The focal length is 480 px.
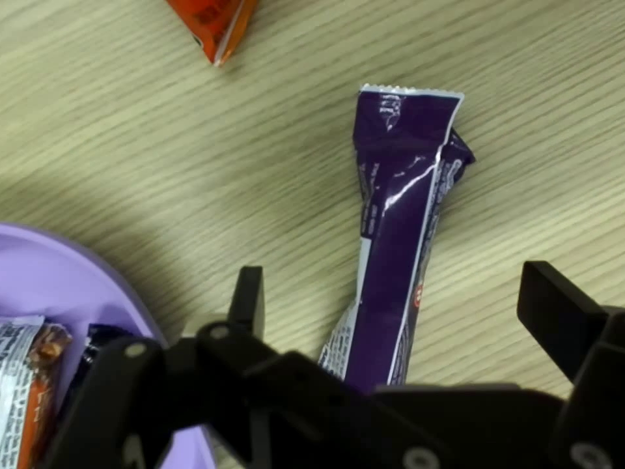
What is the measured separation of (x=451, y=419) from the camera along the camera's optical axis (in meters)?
0.091

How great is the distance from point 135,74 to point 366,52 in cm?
9.1

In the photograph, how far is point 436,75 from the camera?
193mm

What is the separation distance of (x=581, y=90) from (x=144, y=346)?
0.192 m

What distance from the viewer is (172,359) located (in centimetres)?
11.3

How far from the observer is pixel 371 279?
0.186 m

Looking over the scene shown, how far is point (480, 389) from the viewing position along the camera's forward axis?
10.0cm

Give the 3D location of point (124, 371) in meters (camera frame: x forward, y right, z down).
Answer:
(0.100, -0.040, 0.029)

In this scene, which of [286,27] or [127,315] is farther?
[127,315]

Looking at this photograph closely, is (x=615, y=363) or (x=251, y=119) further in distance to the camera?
(x=251, y=119)

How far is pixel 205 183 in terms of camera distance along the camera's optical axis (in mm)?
198

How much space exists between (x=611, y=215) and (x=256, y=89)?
16.2cm

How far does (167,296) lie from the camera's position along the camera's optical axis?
0.694 ft

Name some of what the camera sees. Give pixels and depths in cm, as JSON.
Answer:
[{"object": "purple-wrapped bar", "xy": [398, 241], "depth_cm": 18.0}, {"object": "lilac tray", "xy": [38, 274], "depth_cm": 20.3}]

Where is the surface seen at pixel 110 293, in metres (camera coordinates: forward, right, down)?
(0.207, -0.089, 0.026)

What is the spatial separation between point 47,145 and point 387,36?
142 mm

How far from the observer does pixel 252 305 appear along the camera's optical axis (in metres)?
0.131
